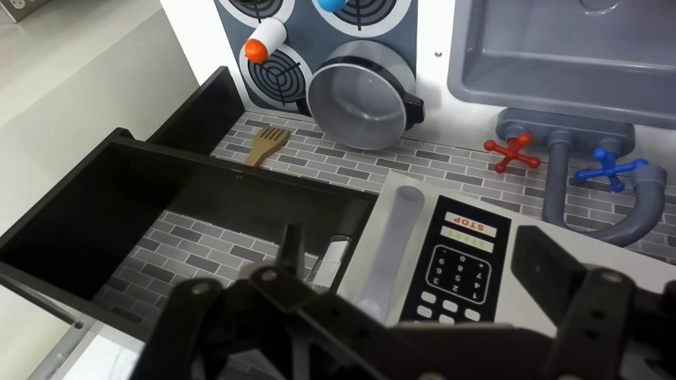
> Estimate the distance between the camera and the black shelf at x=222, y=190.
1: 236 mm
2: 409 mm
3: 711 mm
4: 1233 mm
2: 409 mm
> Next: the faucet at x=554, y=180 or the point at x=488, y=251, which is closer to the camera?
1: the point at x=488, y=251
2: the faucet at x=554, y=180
1: the point at x=488, y=251
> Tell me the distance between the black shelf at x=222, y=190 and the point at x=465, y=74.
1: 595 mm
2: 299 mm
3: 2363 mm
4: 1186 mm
2: 299 mm
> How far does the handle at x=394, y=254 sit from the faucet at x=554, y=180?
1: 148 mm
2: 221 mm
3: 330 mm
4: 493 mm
2: 221 mm
